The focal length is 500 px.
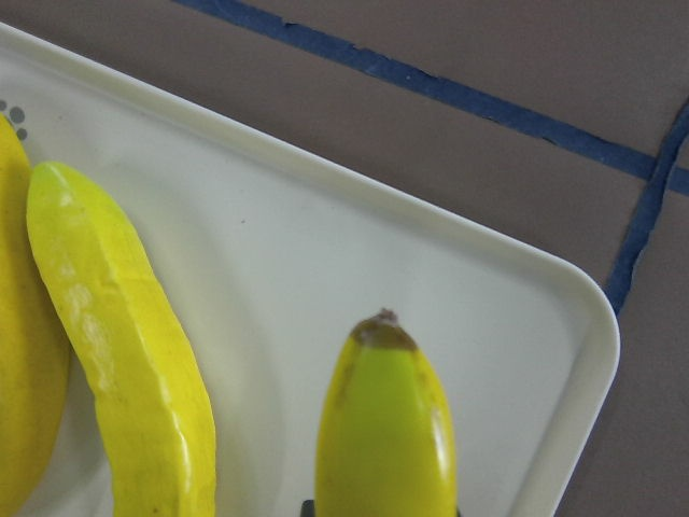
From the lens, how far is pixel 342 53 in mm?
208

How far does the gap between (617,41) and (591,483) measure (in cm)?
17.7

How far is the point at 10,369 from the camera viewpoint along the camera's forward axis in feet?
0.592

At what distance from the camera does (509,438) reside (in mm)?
197

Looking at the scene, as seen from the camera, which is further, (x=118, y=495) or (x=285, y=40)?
(x=285, y=40)

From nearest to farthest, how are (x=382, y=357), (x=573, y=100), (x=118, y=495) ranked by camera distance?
(x=382, y=357) → (x=118, y=495) → (x=573, y=100)

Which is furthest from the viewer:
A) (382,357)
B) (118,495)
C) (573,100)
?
(573,100)

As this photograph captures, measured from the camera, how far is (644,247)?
199 mm

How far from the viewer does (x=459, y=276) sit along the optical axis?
200 millimetres

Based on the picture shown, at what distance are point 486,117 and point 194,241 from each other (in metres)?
0.130

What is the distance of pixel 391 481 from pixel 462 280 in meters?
0.099

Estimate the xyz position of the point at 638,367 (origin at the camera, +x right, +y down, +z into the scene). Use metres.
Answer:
(0.117, 0.042, 0.198)

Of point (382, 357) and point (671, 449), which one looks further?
point (671, 449)

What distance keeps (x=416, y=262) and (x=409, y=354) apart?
7.7 cm

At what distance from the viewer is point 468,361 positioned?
0.199m

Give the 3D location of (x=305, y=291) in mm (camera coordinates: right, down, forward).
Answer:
(-16, 12, 204)

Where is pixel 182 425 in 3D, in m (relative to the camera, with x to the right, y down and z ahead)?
(-0.058, 0.058, 0.178)

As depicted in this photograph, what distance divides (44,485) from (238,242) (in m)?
0.131

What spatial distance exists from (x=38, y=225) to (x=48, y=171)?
0.021 m

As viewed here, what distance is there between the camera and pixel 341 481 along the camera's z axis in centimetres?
11.9

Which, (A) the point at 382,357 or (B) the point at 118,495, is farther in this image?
(B) the point at 118,495

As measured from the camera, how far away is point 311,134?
208mm

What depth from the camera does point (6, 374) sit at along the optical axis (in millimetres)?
180
